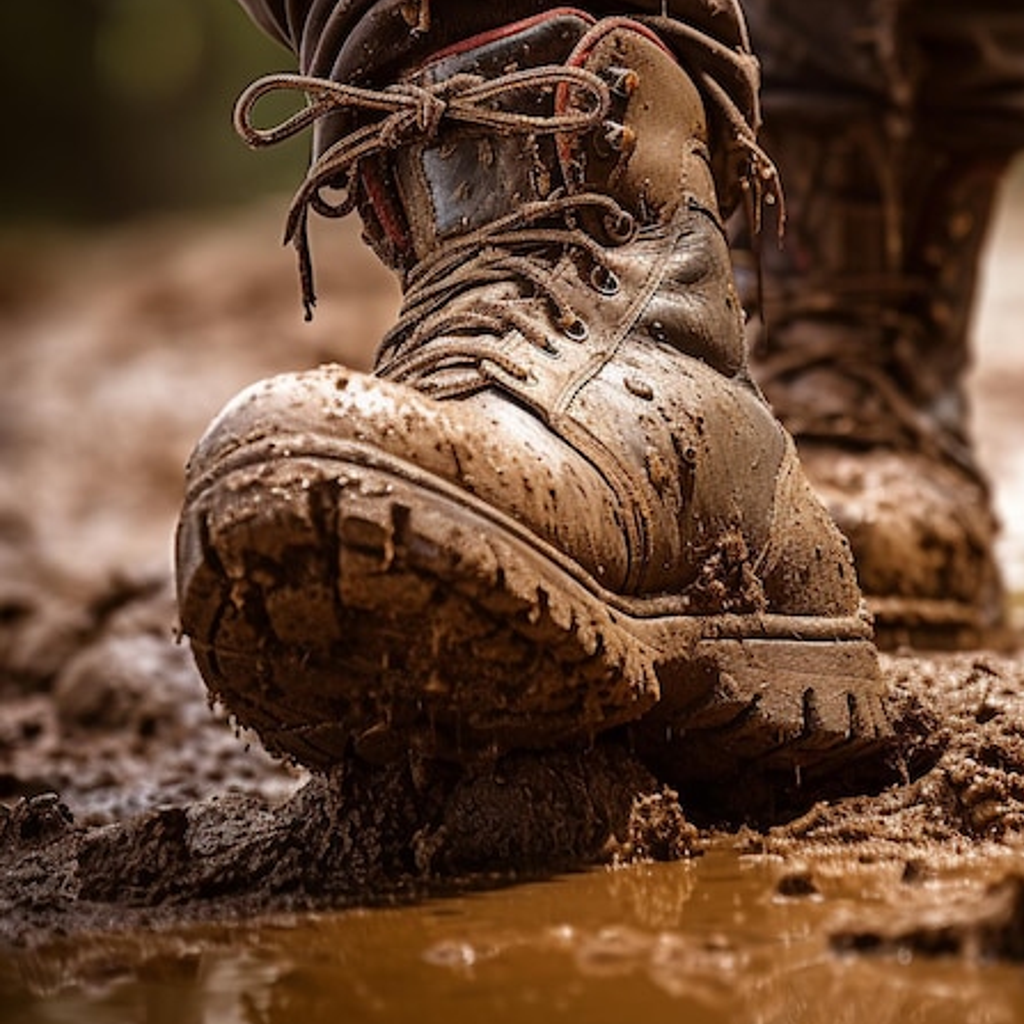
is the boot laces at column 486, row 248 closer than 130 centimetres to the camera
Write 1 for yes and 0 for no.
1
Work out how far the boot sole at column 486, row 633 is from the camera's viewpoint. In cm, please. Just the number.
79.3
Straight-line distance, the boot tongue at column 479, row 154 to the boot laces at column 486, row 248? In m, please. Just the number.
0.029
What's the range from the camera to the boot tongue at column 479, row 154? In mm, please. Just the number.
899
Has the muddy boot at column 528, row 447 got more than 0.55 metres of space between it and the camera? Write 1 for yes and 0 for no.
1
